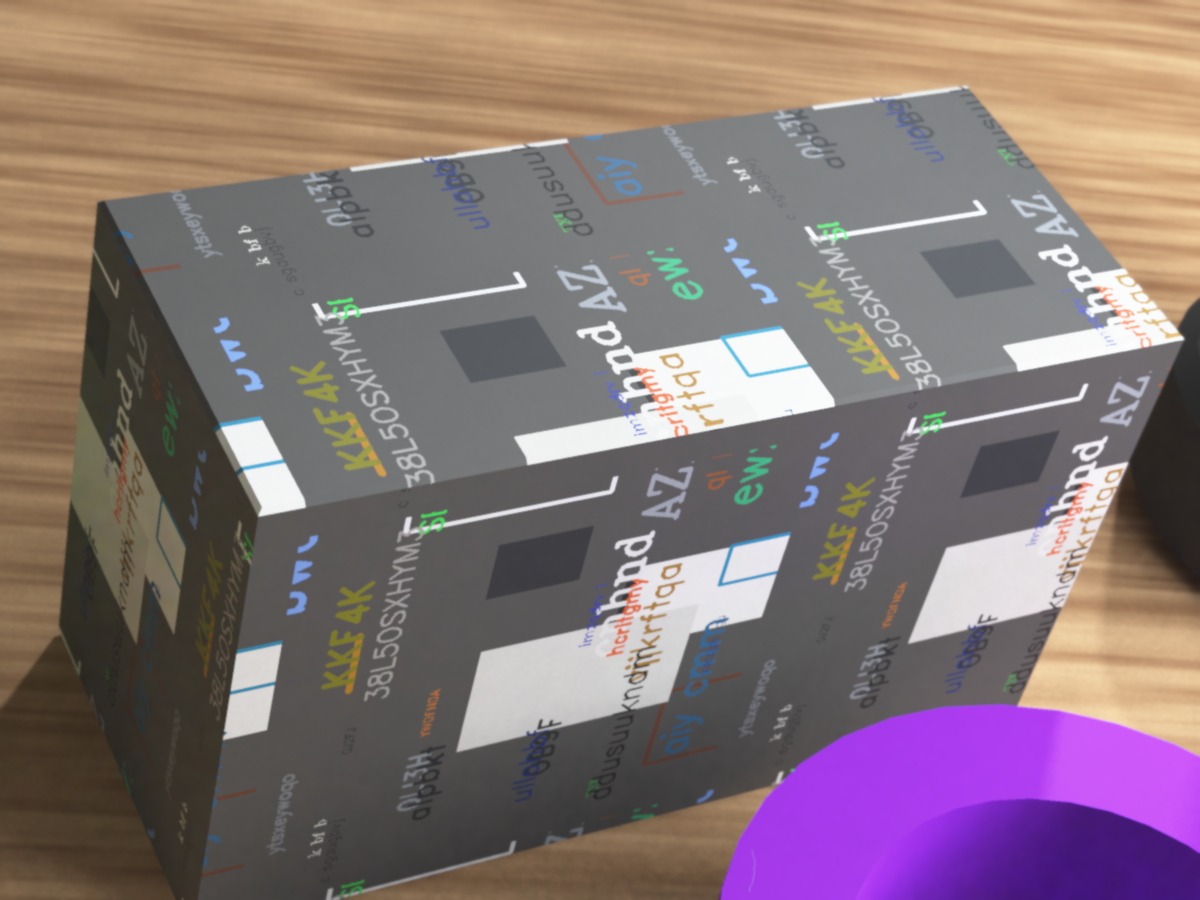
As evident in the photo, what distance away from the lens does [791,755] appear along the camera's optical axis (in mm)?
481

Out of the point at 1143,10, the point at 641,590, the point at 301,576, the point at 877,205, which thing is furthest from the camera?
the point at 1143,10

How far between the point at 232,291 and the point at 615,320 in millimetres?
59

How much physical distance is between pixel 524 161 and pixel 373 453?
0.077 meters

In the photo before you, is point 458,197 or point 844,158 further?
point 844,158

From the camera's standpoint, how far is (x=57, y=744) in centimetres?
46.1

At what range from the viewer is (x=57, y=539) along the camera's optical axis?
0.496 meters

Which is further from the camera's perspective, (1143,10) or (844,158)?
(1143,10)

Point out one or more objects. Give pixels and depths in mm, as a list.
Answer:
- box (577,477): 398 mm

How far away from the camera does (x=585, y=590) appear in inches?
16.48

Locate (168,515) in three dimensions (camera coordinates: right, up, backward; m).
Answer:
(-0.065, -0.010, -0.410)

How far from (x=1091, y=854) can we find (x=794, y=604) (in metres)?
0.063

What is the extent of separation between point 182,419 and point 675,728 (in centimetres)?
10.9

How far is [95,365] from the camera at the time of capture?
16.95 inches

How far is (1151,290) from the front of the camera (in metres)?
0.619

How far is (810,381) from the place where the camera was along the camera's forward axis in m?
0.416

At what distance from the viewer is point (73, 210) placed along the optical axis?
22.21 inches

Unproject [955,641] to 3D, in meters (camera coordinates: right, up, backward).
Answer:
(0.063, -0.034, -0.479)
